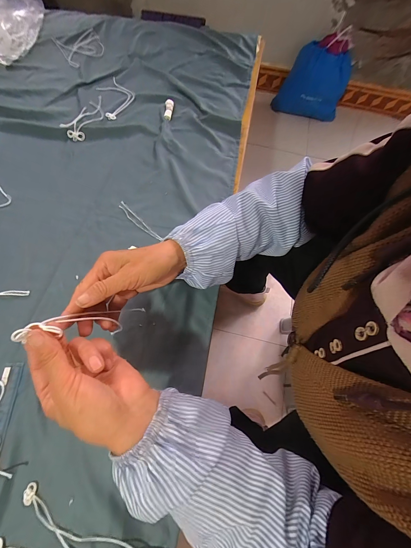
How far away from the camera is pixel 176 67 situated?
682mm

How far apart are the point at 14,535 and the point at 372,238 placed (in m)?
0.515

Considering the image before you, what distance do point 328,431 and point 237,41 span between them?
0.963 meters

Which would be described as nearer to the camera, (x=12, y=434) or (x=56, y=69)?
(x=12, y=434)

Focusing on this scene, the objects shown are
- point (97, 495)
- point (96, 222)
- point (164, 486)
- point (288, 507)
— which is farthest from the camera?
point (96, 222)

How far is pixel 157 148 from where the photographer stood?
0.513 metres

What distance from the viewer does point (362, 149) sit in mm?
256

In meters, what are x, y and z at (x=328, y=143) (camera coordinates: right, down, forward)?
(0.762, -0.806, 1.428)

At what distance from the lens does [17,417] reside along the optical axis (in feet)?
1.041

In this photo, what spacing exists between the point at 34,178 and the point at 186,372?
1.634 feet

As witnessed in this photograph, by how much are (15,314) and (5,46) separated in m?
0.770

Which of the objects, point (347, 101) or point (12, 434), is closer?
point (12, 434)

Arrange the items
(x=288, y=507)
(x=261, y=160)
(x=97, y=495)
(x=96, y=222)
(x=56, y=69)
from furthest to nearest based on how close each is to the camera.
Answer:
(x=261, y=160), (x=56, y=69), (x=96, y=222), (x=97, y=495), (x=288, y=507)

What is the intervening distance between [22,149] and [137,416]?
61.1 cm

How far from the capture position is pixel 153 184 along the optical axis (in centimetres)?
47.6

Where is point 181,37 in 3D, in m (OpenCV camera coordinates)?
(-0.072, -0.723, 0.706)

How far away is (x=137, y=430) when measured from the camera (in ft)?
0.651

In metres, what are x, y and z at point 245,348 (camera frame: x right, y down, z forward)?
(0.146, 0.269, 0.838)

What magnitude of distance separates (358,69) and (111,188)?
1.601 meters

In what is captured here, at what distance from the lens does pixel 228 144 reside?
0.544 metres

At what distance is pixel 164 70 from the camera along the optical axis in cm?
64.6

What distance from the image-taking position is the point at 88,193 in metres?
0.458

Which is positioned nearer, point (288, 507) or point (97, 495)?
point (288, 507)
